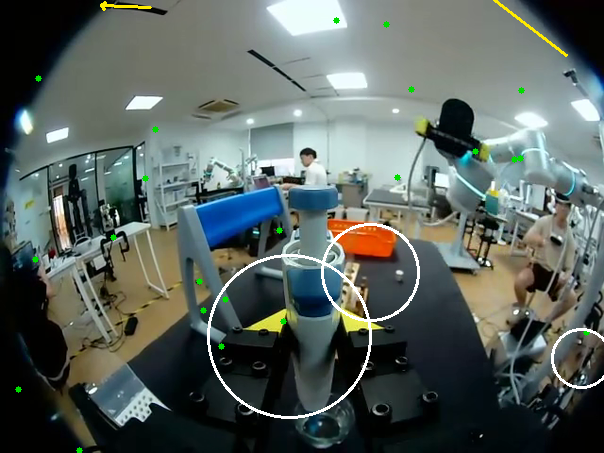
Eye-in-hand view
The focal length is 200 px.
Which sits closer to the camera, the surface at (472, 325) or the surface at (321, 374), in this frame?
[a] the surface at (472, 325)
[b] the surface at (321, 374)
[b] the surface at (321, 374)
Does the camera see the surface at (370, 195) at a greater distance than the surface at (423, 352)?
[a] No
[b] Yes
[b] Yes
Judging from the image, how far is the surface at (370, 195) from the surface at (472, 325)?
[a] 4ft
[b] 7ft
[b] 7ft
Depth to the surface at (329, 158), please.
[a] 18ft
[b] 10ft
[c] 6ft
[a] 18ft
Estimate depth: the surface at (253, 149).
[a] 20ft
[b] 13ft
[a] 20ft
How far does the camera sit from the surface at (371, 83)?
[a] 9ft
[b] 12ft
[a] 9ft
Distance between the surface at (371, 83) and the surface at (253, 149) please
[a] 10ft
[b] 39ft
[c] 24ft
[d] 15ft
[d] 15ft
